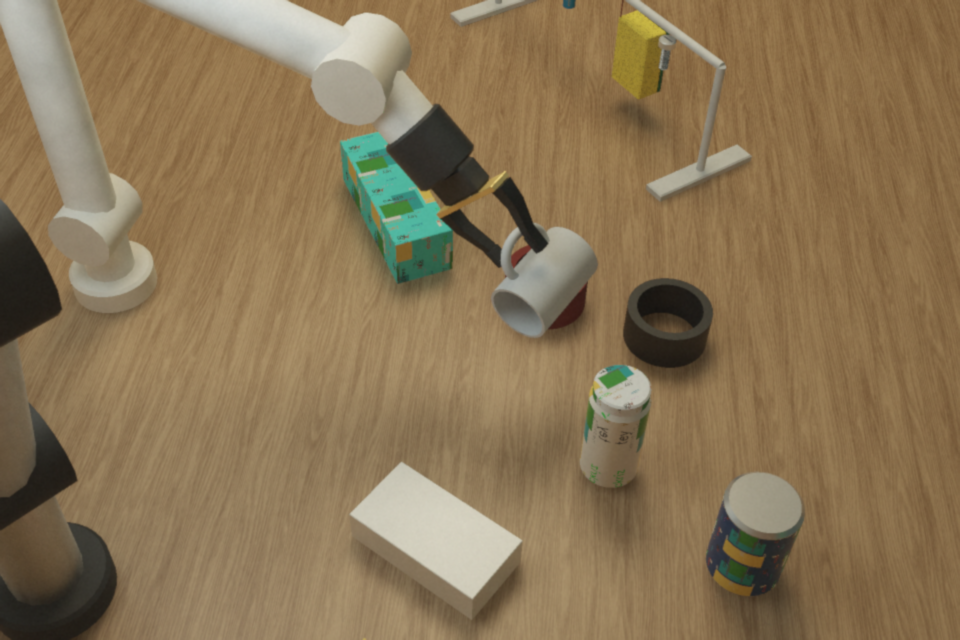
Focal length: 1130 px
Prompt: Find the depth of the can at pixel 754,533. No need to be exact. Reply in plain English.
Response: The distance between the lens and the can at pixel 754,533 is 102 cm.

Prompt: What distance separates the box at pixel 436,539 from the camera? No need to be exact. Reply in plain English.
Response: The distance from the camera to the box at pixel 436,539 is 108 cm.

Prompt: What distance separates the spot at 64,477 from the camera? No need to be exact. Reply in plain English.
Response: The spot at 64,477 appears at a camera distance of 94 cm.

